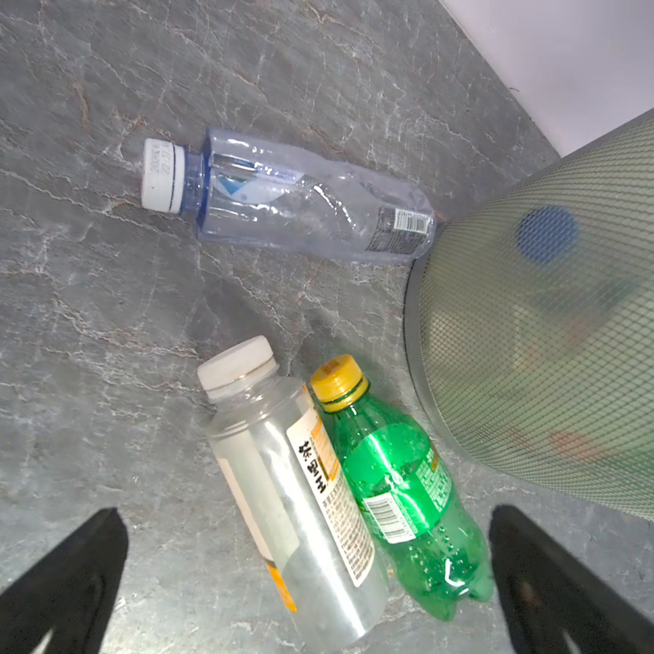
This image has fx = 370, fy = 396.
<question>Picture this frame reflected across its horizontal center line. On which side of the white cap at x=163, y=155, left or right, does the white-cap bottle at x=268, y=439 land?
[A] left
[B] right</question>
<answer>B</answer>
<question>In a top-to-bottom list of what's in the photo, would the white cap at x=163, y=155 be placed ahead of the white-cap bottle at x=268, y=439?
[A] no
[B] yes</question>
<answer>B</answer>
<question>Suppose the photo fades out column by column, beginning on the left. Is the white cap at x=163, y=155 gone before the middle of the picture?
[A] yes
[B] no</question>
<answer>A</answer>
